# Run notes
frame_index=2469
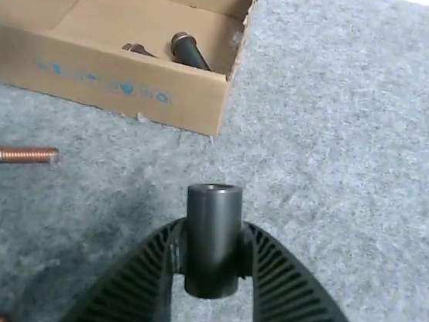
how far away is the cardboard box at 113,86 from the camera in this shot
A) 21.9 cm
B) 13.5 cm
A)
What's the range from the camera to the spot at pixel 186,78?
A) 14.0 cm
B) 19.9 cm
B)
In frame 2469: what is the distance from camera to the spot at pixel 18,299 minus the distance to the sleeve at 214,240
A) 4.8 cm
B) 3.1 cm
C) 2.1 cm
A)
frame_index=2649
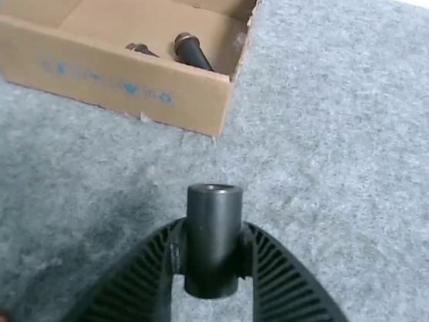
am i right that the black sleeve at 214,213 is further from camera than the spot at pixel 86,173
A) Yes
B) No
B)
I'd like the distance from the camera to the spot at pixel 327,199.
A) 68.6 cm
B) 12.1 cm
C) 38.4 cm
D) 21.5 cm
D)
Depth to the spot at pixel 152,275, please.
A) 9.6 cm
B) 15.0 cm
A)
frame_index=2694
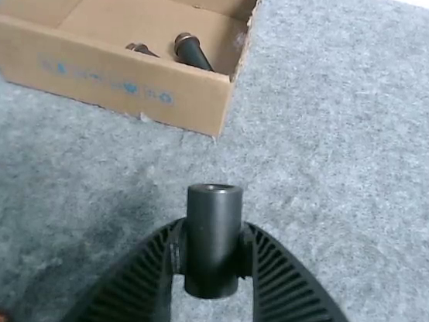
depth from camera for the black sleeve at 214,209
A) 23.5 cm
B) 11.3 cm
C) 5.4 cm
B)
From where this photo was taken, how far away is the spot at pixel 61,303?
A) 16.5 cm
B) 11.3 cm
A)
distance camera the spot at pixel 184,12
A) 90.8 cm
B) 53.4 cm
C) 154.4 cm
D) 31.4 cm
D)
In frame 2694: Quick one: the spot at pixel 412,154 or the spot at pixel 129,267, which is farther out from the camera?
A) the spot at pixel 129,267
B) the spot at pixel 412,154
B)
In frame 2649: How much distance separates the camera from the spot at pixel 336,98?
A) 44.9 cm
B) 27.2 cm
B)
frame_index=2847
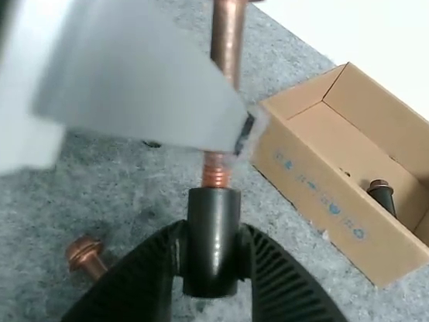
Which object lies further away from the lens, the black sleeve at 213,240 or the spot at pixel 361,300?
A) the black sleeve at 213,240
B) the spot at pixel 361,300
B)
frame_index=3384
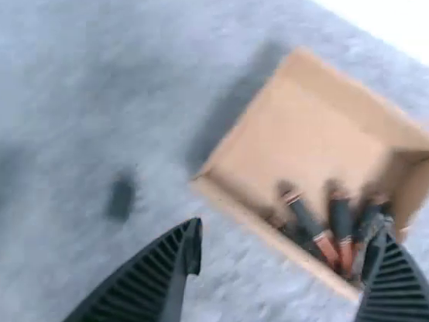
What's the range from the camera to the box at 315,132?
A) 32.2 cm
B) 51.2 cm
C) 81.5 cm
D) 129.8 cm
A)
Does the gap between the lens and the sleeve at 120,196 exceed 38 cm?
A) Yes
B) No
B)
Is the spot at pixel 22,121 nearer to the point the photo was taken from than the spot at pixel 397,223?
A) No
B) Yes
A)
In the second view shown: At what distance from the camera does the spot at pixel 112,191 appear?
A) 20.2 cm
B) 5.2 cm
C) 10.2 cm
A)
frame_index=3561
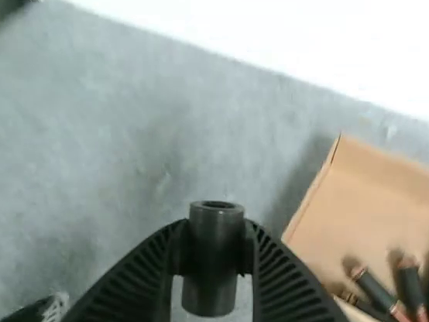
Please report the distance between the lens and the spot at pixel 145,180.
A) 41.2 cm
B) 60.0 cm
A)
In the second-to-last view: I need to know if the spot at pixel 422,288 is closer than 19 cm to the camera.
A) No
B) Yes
B)
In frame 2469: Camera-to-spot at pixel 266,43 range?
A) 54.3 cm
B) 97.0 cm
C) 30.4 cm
C)
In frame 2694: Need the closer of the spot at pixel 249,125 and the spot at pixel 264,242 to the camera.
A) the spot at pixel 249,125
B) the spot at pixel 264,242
B)
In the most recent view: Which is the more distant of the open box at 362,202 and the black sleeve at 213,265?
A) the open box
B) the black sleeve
A)
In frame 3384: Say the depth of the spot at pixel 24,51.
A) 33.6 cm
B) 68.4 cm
A)
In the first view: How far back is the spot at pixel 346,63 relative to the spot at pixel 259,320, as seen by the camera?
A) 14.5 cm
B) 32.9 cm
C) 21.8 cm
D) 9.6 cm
C)
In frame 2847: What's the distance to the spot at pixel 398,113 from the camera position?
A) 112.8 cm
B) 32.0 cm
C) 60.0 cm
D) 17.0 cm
B)
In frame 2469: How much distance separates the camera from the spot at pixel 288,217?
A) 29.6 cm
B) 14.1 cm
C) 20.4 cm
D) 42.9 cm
C)
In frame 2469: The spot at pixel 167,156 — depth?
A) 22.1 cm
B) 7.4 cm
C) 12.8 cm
A)
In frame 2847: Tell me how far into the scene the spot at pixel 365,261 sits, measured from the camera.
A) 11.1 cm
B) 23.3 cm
B)
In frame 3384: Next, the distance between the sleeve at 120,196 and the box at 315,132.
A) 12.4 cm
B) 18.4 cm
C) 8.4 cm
B)
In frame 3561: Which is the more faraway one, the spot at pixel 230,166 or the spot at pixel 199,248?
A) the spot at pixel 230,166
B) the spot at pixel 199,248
A)
